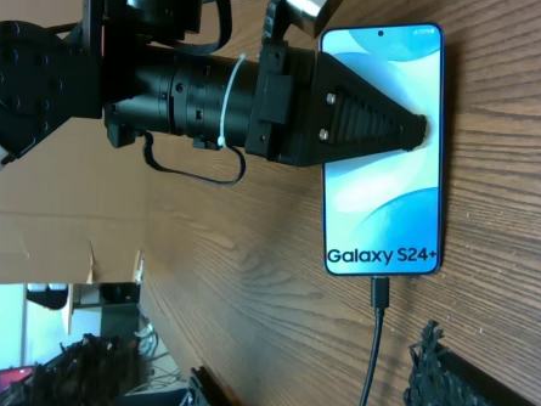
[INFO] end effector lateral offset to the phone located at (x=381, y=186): 0.074 meters right
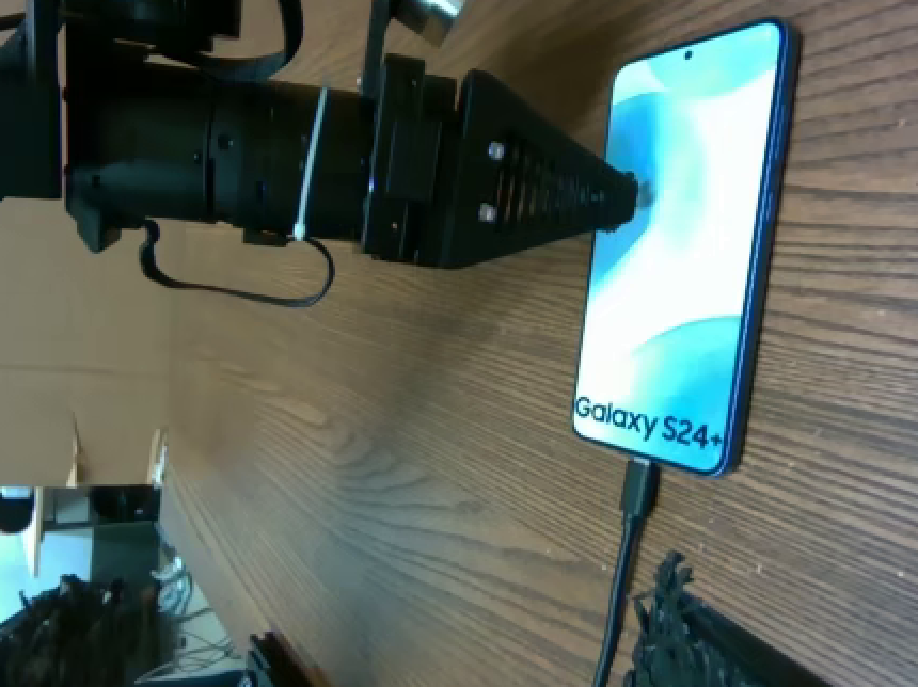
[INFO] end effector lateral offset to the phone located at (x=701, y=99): 0.115 meters right
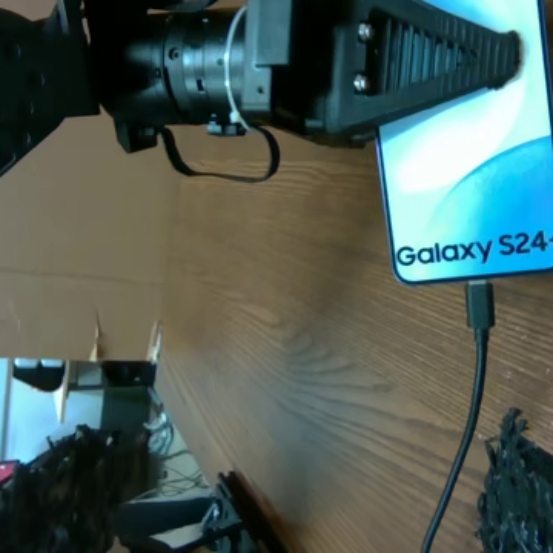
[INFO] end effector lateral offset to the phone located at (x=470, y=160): 0.068 meters right
